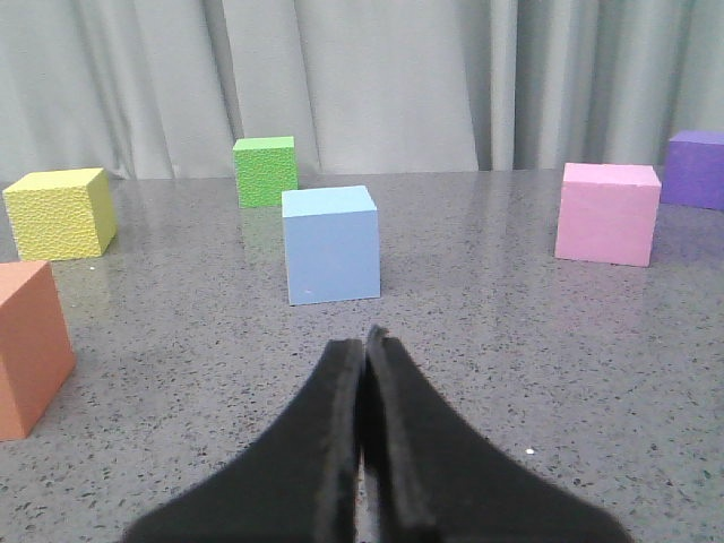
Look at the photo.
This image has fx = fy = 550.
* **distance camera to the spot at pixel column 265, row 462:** 2.7in
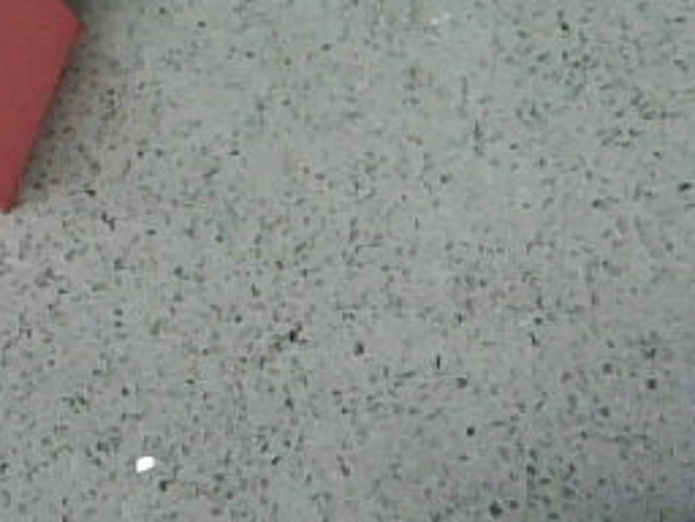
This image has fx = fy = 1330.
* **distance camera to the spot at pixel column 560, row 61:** 13.7in
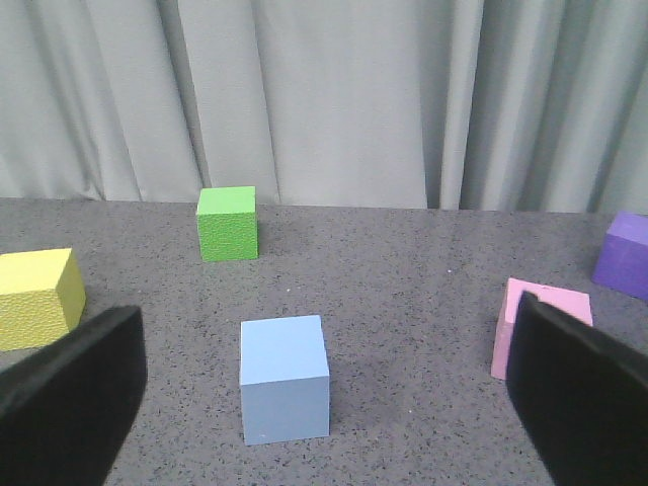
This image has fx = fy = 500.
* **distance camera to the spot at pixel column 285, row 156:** 25.5in
